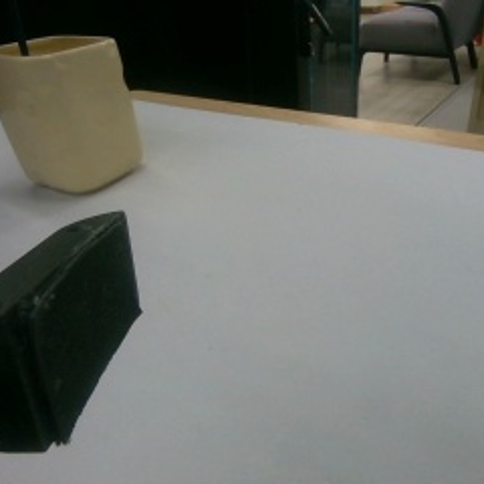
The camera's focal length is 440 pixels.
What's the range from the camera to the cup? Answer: 32.6 centimetres
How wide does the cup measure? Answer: 10.1 centimetres
